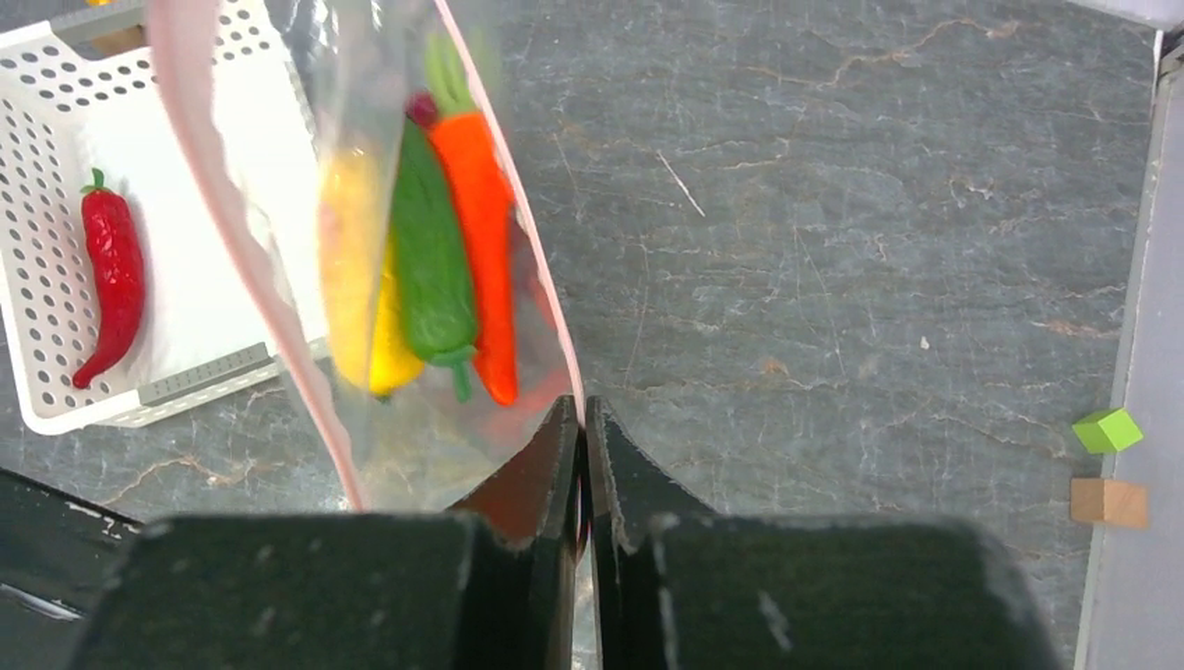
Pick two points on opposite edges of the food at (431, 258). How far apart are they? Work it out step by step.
Real size ≈ 1.6 cm
Edges: (393, 263), (466, 254)
Size in the image = sqrt((466 - 393)^2 + (263 - 254)^2) = 74 px
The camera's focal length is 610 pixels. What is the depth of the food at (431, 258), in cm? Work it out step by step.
Depth = focal length * real size / size in the image = 610 * 1.6 / 74 = 13.2 cm
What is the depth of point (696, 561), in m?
0.033
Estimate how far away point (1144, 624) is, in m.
0.417
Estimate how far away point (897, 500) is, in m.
0.441
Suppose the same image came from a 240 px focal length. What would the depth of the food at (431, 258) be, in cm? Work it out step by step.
Depth = focal length * real size / size in the image = 240 * 1.6 / 74 = 5.2 cm
